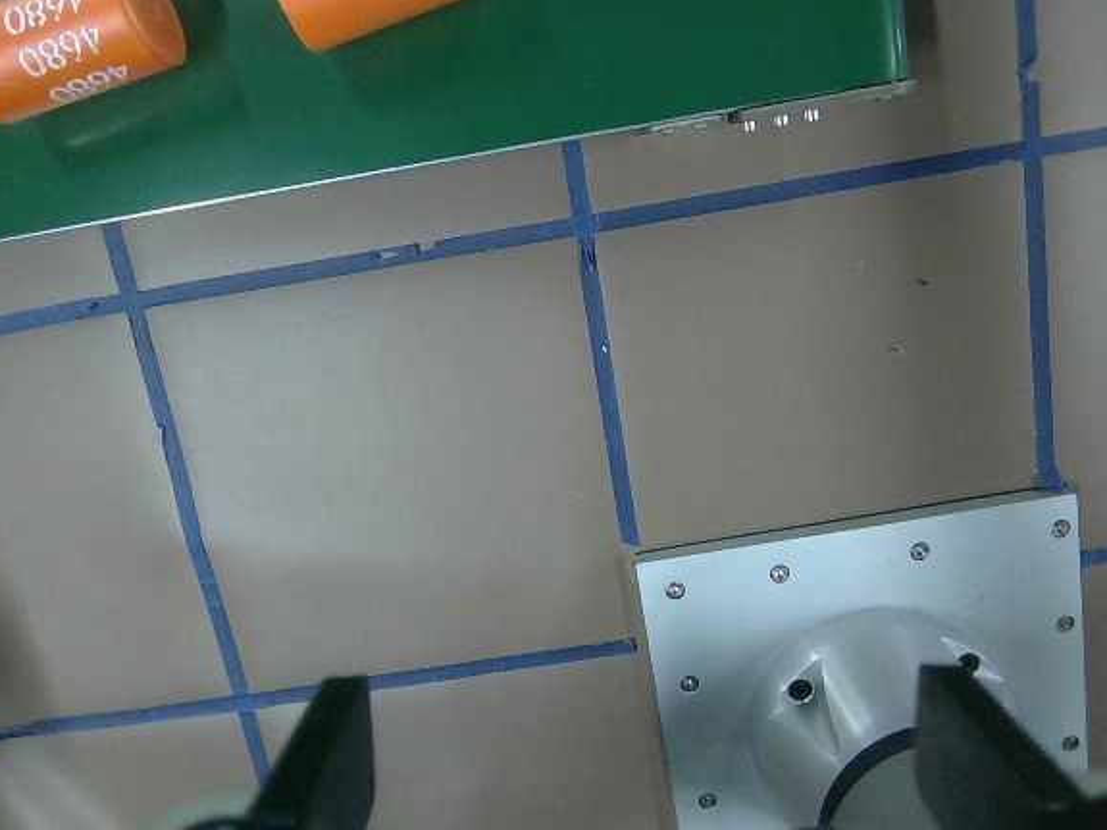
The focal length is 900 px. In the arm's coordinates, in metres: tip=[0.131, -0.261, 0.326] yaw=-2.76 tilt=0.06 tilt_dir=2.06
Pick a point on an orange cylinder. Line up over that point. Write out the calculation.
Orange cylinder: pixel (95, 29)
Where the gripper would land: (591, 372)
Offset right in the image ≈ -0.197 m
Offset up in the image ≈ 0.161 m
Image right, in the arm's axes = (cos(yaw), sin(yaw)) = (cos(-2.76), sin(-2.76)) = (-0.928, -0.372)
Image up, in the arm's axes = (-sin(yaw), cos(yaw)) = (0.372, -0.928)
Move = offset right * image right + offset up * image up = -0.197 * (-0.928, -0.372) + 0.161 * (0.372, -0.928) = (0.243, -0.076) m
New position = tip + move = (0.131, -0.261) + (0.243, -0.076) = (0.374, -0.337) m
Length of the move = sqrt(0.243^2 + (-0.076)^2) = 0.255 m
Lined up before the move (within 0.02 m)? 0.255 >= 0.02, so no
